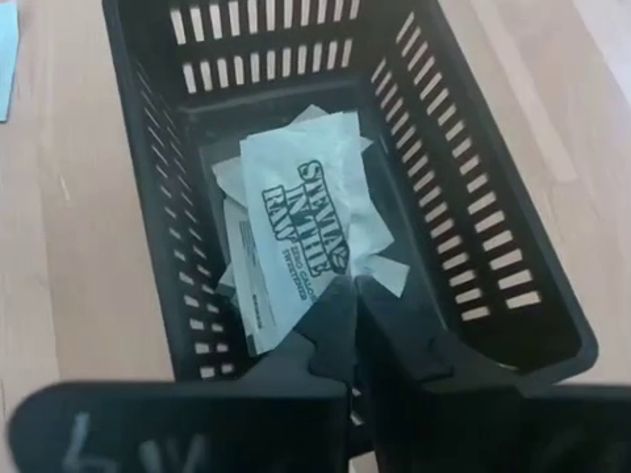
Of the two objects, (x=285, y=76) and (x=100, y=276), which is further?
(x=285, y=76)

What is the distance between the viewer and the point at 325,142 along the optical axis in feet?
0.38

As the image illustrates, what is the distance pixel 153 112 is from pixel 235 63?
5.2 cm

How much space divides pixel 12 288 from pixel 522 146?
0.750ft

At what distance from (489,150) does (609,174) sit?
0.11 meters

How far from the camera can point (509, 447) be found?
0.04m

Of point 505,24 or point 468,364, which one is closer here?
point 468,364

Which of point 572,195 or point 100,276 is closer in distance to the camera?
point 100,276

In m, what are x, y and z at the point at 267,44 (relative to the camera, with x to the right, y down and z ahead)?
(-0.020, -0.079, 0.173)

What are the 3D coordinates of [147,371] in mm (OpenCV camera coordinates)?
(-61, 49, 153)

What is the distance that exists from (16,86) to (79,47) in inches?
1.26

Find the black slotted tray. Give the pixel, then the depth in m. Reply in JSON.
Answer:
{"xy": [467, 225], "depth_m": 0.155}

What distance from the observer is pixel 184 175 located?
15.9 cm

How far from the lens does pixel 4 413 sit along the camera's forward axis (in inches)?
5.60

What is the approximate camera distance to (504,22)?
0.751 feet

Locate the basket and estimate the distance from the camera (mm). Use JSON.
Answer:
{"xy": [508, 263], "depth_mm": 141}

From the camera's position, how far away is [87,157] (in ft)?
0.57

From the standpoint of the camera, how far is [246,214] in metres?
0.15

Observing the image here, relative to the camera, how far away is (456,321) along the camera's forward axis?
0.17m
